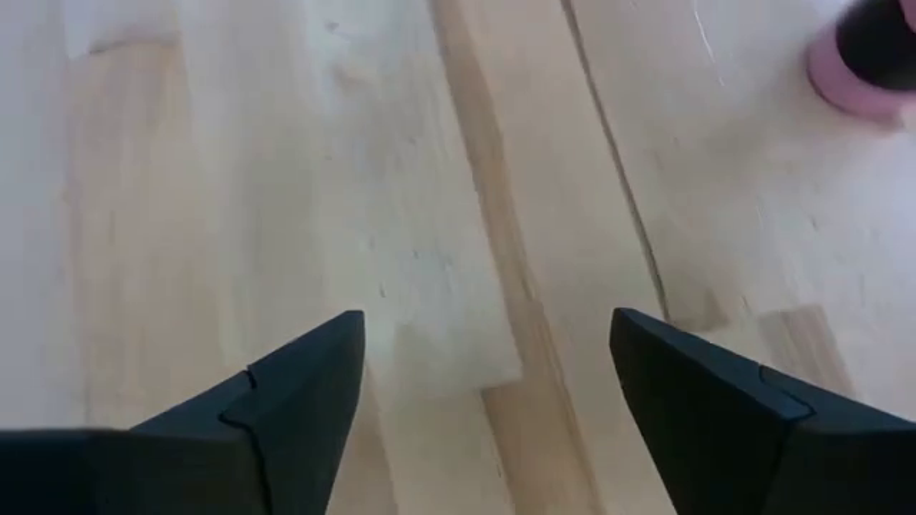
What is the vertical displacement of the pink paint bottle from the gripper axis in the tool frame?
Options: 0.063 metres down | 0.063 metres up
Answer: 0.063 metres up
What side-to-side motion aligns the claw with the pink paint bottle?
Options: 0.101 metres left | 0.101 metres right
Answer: 0.101 metres right
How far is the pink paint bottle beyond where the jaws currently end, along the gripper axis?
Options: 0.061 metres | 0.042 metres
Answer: 0.042 metres
